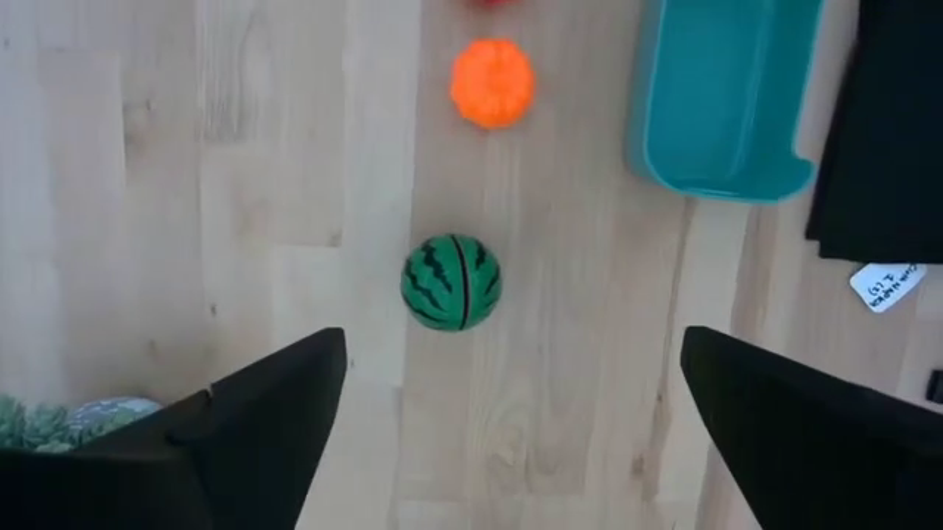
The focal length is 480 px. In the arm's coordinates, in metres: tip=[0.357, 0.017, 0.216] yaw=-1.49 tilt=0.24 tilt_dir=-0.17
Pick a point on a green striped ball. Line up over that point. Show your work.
Green striped ball: at (453, 280)
Going straight down, the gripper lands at: (476, 268)
Error right in the image ≈ -0.014 m
Error up in the image ≈ -0.006 m
Image right, in the arm's axes = (cos(yaw), sin(yaw)) = (cos(-1.49), sin(-1.49)) = (0.081, -0.997)
Image up, in the arm's axes = (-sin(yaw), cos(yaw)) = (0.997, 0.081)
Move = error right · image right + error up · image up = -0.014 · (0.081, -0.997) + (-0.006) · (0.997, 0.081) = (-0.007, 0.013) m
New position = tip + move = (0.357, 0.017) + (-0.007, 0.013) = (0.350, 0.030) m
Length of the move = √((-0.007)² + 0.013²) = 0.015 m
Lined up before moving (within 0.02 m)? 0.015 < 0.02, so yes
